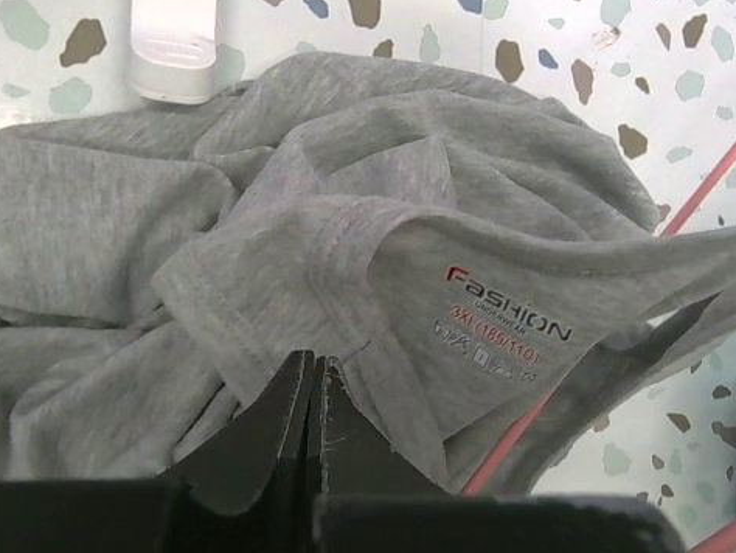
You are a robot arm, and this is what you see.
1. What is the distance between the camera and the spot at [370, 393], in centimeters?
roughly 17.4 cm
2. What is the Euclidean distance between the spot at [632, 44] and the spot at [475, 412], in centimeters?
roughly 21.4 cm
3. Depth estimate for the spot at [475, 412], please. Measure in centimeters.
roughly 18.5 cm
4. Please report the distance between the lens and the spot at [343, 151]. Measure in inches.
roughly 8.7 in
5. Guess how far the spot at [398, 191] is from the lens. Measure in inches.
roughly 8.1 in
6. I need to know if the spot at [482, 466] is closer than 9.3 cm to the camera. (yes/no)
no
